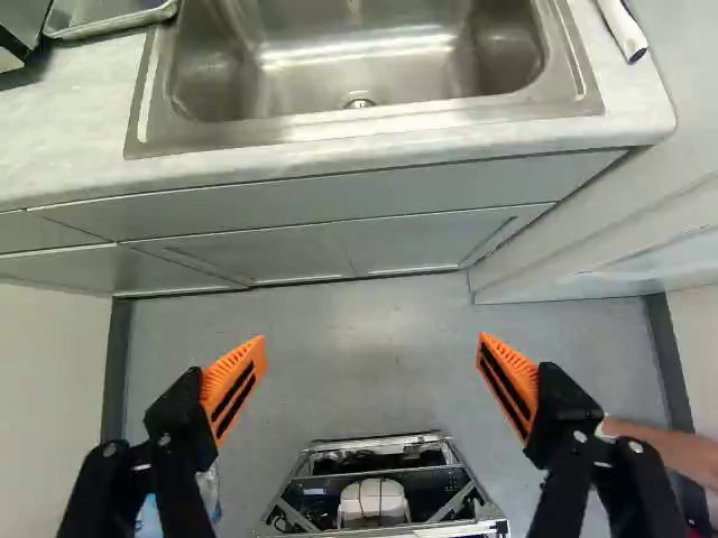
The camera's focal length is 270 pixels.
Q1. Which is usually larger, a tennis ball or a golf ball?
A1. A tennis ball

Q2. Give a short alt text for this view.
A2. Robot grippers facing a kitchen sink counter

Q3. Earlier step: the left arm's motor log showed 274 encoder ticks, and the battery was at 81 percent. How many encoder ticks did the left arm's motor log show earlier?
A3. 274 encoder ticks

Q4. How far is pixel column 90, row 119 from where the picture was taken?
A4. Around 36.6 cm

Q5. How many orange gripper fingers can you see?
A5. Two

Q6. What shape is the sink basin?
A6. The basin is roughly rectangular with rounded corners.

